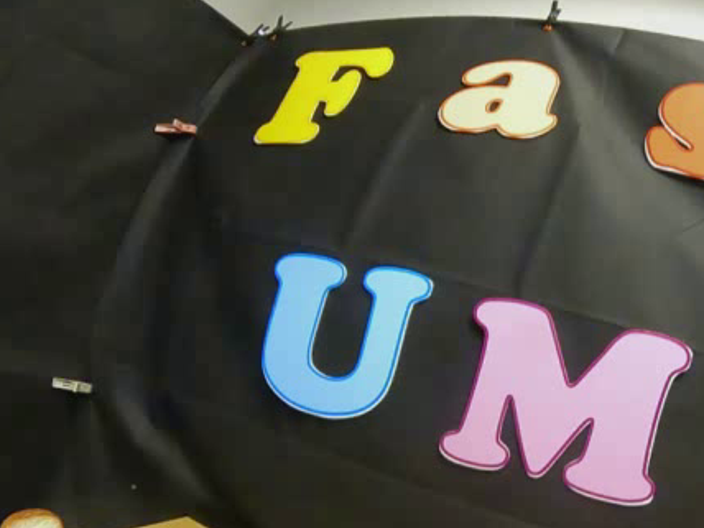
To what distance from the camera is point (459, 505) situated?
2.475ft

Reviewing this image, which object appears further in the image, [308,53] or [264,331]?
[308,53]

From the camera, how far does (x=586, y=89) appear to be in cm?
92.6

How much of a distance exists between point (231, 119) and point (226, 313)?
1.939 feet

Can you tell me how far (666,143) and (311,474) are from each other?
0.91m

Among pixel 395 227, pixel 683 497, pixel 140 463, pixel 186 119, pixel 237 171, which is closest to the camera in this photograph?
pixel 683 497

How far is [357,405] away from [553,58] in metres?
0.85

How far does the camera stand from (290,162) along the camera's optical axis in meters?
1.17

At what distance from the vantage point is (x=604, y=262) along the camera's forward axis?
2.576 feet

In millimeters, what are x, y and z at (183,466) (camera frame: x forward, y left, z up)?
(1060, 395, -443)

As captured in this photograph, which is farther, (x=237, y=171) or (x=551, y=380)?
(x=237, y=171)

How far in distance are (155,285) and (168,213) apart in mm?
201

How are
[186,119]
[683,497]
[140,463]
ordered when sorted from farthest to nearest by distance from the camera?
[186,119] → [140,463] → [683,497]

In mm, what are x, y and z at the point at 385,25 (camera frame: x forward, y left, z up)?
(1252, -7, 693)

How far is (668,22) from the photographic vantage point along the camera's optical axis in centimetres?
94.3

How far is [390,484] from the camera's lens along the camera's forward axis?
2.690ft

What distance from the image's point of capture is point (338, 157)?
3.657ft

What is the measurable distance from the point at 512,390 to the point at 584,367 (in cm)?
12.0

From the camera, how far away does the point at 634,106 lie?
2.855ft

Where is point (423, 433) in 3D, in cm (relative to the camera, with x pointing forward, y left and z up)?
(82.1, -10.8, -30.8)

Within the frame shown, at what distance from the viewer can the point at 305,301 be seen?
101.3 centimetres

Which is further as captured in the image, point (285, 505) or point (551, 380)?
point (285, 505)

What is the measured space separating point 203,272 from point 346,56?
649mm
